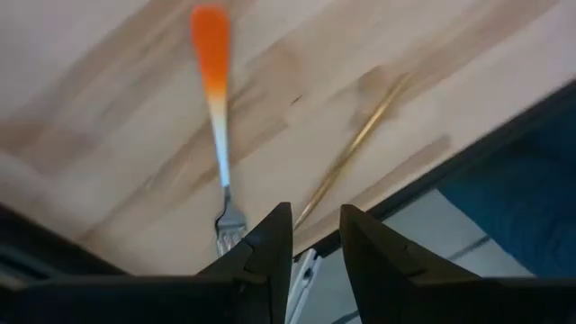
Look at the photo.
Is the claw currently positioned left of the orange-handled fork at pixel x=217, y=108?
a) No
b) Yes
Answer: a)
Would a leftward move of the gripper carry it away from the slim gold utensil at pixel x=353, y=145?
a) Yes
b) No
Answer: a)
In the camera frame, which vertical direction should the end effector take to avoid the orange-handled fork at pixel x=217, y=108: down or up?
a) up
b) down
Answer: b)
